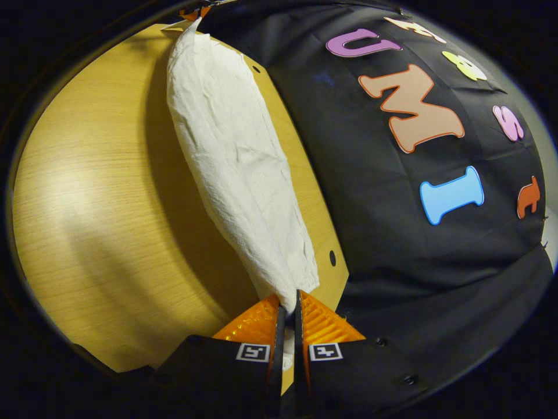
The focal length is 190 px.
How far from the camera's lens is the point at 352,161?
670 millimetres

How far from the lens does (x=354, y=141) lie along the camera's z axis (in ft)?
2.138

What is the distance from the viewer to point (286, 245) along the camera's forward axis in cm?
34.3

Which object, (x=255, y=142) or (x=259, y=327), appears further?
(x=255, y=142)

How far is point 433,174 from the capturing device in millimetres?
509

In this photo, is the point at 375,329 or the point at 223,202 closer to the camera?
the point at 223,202

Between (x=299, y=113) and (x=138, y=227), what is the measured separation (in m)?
0.828

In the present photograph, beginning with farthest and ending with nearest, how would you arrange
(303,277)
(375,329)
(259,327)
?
(375,329) → (303,277) → (259,327)

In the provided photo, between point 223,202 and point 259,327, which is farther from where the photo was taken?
point 223,202

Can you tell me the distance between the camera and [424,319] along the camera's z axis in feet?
1.473

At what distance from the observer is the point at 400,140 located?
54.9 cm

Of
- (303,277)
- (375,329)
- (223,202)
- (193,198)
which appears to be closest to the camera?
(223,202)

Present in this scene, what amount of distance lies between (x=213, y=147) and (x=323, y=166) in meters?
0.683

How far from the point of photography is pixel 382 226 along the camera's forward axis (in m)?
0.625

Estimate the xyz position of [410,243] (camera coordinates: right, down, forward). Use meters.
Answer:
(0.496, 0.144, 0.574)

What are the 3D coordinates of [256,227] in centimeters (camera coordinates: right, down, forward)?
(-1.5, 1.3, 11.9)

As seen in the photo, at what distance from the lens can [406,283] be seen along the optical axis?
59.4 centimetres

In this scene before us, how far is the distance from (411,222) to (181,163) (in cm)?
71.9

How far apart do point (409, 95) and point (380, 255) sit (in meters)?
0.745

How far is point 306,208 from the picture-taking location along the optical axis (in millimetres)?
530

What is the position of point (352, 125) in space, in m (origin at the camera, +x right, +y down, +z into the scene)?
(0.289, -0.385, 0.640)

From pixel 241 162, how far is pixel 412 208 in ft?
2.023

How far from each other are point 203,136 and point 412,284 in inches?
34.41
